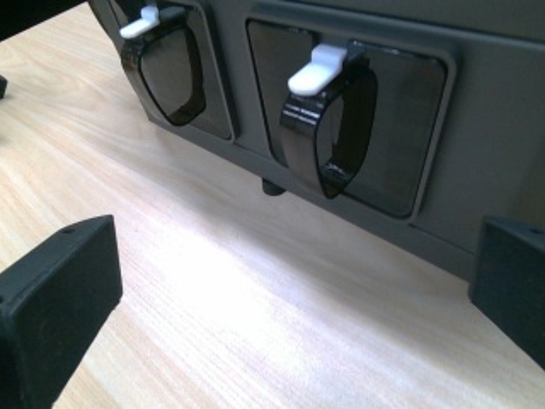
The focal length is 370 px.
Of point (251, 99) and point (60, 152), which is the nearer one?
point (251, 99)

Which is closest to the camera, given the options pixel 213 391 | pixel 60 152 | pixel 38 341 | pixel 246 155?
pixel 38 341

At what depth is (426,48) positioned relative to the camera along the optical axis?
0.11m

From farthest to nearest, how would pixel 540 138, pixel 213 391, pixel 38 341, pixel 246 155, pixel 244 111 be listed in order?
pixel 246 155 → pixel 244 111 → pixel 213 391 → pixel 540 138 → pixel 38 341

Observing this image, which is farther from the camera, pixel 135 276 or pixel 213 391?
pixel 135 276

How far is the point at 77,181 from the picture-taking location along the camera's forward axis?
0.28 m

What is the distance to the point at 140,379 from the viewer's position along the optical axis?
0.17 metres

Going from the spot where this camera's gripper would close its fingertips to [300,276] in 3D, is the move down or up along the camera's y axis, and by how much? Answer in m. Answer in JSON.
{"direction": "down", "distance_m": 0.032}

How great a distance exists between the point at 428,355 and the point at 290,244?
87 mm

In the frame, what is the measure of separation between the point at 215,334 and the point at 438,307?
0.11m

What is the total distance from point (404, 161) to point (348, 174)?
0.03m

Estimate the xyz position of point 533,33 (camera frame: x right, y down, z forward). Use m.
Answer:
(0.066, -0.043, 0.095)

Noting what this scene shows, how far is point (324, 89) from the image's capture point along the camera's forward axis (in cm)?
12.9

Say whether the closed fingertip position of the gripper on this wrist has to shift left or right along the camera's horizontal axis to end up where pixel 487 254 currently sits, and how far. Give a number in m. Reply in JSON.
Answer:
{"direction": "right", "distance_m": 0.045}

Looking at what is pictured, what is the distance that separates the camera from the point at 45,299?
0.208 ft

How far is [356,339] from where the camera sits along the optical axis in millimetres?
172

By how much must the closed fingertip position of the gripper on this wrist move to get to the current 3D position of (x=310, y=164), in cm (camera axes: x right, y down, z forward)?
(1.0, -2.2, 3.1)

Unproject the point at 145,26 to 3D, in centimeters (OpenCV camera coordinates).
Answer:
(-6.4, -9.0, 18.4)

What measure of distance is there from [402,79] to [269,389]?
13.6 centimetres

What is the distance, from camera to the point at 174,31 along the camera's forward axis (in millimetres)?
192

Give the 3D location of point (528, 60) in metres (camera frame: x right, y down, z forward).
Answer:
(0.067, -0.038, 0.099)

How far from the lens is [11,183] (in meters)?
0.29

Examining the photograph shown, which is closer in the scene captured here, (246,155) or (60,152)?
(246,155)

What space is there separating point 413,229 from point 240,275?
92 mm

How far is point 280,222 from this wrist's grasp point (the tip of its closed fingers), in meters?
0.11

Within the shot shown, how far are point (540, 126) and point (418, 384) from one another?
4.36 inches

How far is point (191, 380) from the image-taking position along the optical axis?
170 millimetres
